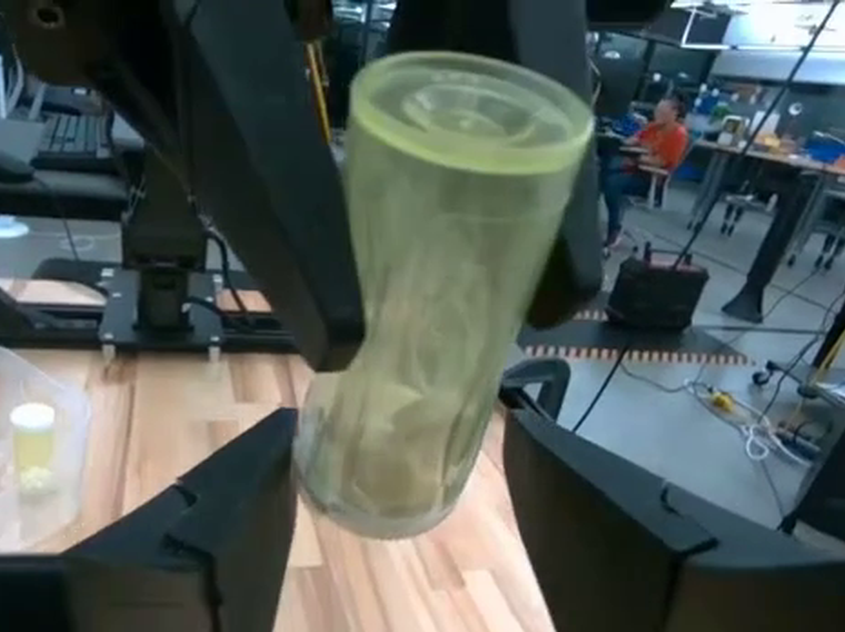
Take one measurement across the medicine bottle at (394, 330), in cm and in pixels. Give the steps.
Actual span: about 6.9 cm
Edges: (328, 515), (492, 59)
Apparent span = sqrt((492 - 328)^2 + (515 - 59)^2) = 485 px
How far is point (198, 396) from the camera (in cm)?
56.9
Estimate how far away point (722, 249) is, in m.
5.029
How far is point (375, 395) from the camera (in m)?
0.076
